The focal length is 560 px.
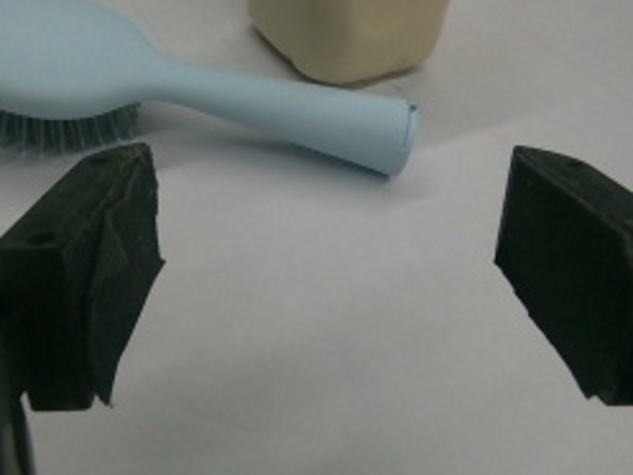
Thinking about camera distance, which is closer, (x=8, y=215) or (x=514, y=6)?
(x=8, y=215)

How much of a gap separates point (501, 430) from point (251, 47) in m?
0.213

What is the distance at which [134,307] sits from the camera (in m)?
0.096

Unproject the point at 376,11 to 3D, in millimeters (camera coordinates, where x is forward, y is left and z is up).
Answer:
(235, -26, 97)

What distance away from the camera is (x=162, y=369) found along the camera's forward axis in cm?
16.2

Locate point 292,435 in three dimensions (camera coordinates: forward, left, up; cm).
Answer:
(15.6, 0.7, -5.5)

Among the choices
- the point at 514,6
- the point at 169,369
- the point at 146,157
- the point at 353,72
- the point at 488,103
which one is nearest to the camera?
the point at 146,157

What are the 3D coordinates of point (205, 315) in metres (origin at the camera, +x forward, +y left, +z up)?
(0.176, 0.035, -0.025)

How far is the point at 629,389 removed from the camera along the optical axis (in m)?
0.082

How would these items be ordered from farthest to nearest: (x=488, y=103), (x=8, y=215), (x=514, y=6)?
(x=514, y=6)
(x=488, y=103)
(x=8, y=215)

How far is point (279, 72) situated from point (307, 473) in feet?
0.617

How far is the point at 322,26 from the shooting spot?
0.779 feet

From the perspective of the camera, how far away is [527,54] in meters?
0.322

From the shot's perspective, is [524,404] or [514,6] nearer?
[524,404]

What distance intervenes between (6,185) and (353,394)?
143 mm

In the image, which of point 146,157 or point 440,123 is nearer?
point 146,157

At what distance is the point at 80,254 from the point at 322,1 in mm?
187

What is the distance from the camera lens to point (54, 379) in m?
0.079

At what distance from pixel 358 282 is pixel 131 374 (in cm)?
8.0

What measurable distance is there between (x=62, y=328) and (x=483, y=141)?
0.223 metres

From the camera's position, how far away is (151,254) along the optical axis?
0.104 metres

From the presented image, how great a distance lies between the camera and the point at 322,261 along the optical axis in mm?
198

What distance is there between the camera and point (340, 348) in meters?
0.176
